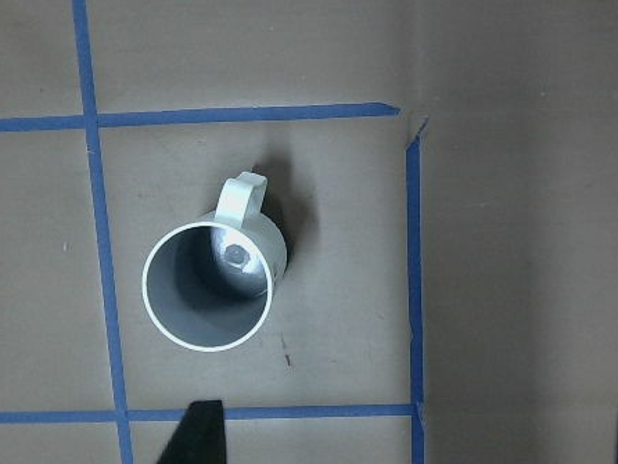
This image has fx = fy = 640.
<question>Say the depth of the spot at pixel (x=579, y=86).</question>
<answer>The camera is separated from the spot at pixel (x=579, y=86) by 0.453 metres.</answer>
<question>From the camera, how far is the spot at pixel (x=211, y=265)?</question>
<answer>Measured from the camera, the spot at pixel (x=211, y=265) is 0.509 metres away.</answer>
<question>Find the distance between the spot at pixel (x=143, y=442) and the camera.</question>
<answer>The depth of the spot at pixel (x=143, y=442) is 0.547 metres.</answer>
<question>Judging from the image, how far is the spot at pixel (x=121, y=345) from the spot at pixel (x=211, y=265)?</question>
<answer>In the real scene, the spot at pixel (x=121, y=345) and the spot at pixel (x=211, y=265) are separated by 0.101 metres, point to point.</answer>
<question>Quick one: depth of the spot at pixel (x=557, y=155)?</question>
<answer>Measured from the camera, the spot at pixel (x=557, y=155) is 0.465 metres away.</answer>
